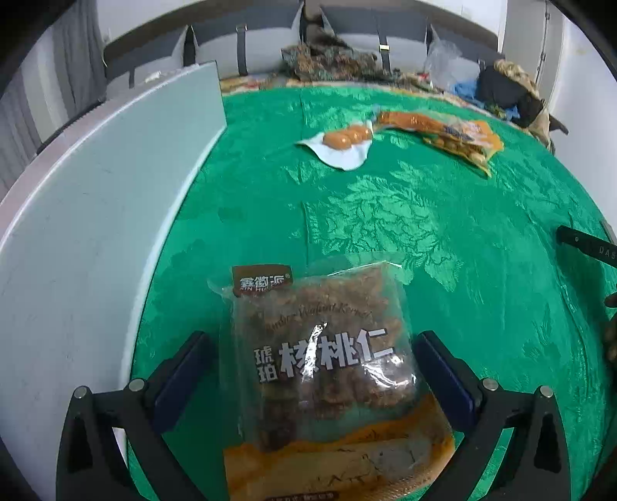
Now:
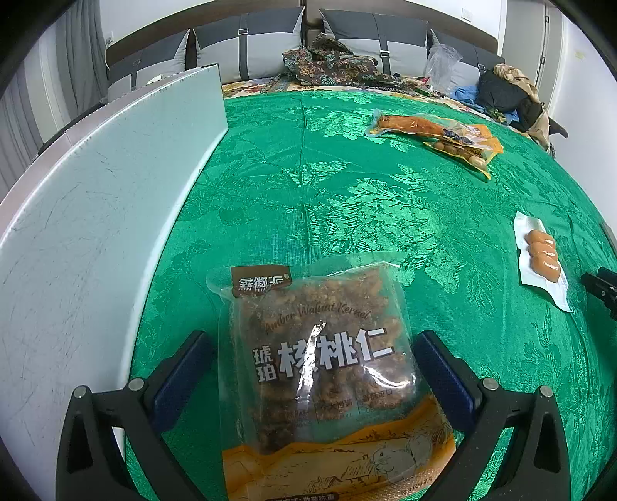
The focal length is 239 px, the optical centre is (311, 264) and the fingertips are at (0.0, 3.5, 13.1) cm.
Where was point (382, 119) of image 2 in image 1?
[382, 115]
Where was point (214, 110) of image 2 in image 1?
[212, 107]
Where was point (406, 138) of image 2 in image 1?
[406, 134]
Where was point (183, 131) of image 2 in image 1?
[178, 127]
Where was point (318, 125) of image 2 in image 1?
[317, 122]
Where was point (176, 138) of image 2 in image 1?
[171, 134]
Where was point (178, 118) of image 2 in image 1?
[173, 114]
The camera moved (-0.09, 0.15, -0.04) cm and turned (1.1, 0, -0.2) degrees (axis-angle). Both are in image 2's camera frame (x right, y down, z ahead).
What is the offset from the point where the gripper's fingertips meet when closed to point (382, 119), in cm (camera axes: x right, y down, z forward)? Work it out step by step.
Match in image 1: (382, 115)
Lens distortion: too large to triangulate
Depth ~ 25.4 cm
Right of the camera ~ 9.0 cm
Down from the camera ~ -18.5 cm
Offset = (right, down, depth) - fingertips = (9.0, -18.5, 25.4) - (0.0, 3.5, 13.1) = (9.0, -22.0, 12.3) cm
Between the fingers? no
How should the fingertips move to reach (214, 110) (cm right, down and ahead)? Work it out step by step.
Match in image 1: (212, 107)
Lens distortion: too large to triangulate
Depth ~ 22.0 cm
Right of the camera ~ -11.4 cm
Down from the camera ~ -18.2 cm
Offset = (right, down, depth) - fingertips = (-11.4, -18.2, 22.0) - (0.0, 3.5, 13.1) = (-11.4, -21.7, 8.9) cm
Between the fingers? no
